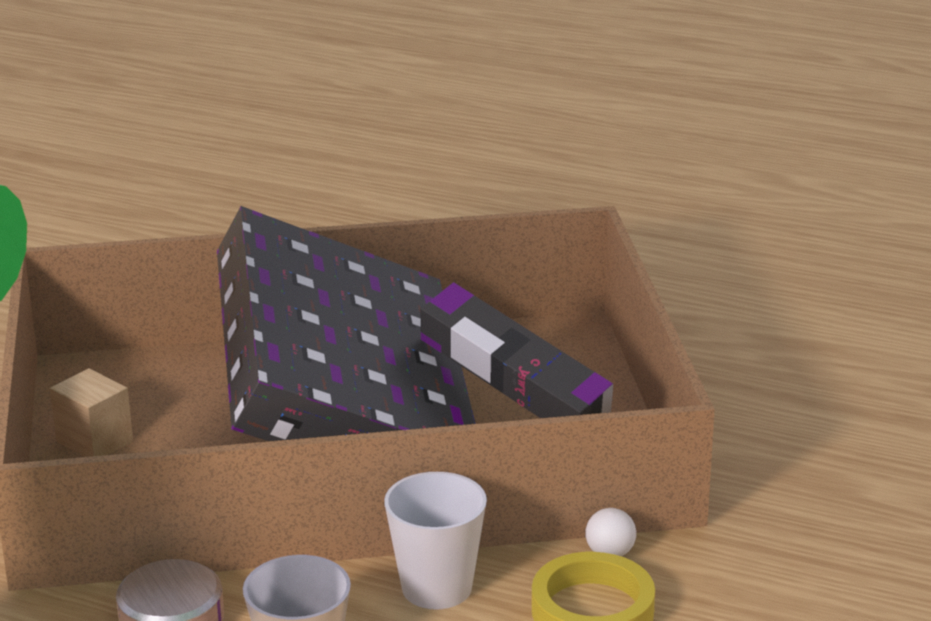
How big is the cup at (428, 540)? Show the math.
True size ~ 11.1 cm
Edge pixels: (418, 605), (440, 472)
Apparent size = sqrt((440 - 418)**2 + (605 - 472)**2) = 135 px
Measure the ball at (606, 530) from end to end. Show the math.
True size ~ 4.2 cm
Edge pixels: (586, 527), (635, 535)
Apparent size = sqrt((635 - 586)**2 + (535 - 527)**2) = 50 px
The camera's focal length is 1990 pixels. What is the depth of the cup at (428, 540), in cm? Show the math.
Distance = focal length * true size / apparent size = 1990 * 11.1 / 135 = 163.6 cm
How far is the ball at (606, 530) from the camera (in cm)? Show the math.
Distance = focal length * true size / apparent size = 1990 * 4.2 / 50 = 167.2 cm
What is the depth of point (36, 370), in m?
1.974
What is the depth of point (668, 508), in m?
1.725
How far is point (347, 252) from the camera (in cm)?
189.5
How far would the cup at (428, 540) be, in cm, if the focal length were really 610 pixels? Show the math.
Distance = focal length * true size / apparent size = 610 * 11.1 / 135 = 50.2 cm
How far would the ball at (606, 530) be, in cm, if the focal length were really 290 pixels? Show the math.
Distance = focal length * true size / apparent size = 290 * 4.2 / 50 = 24.4 cm
